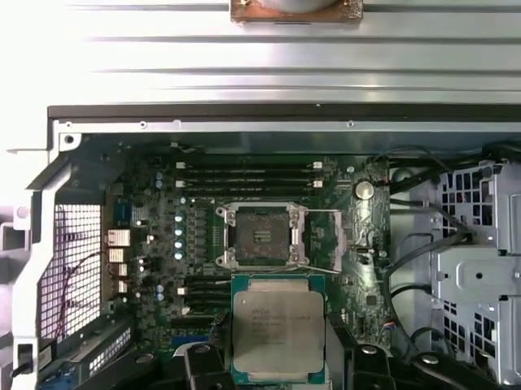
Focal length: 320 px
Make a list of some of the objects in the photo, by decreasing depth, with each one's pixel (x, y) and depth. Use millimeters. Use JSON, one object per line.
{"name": "copper heat sink", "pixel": [237, 16], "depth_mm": 379}
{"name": "green computer motherboard", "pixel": [199, 219], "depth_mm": 356}

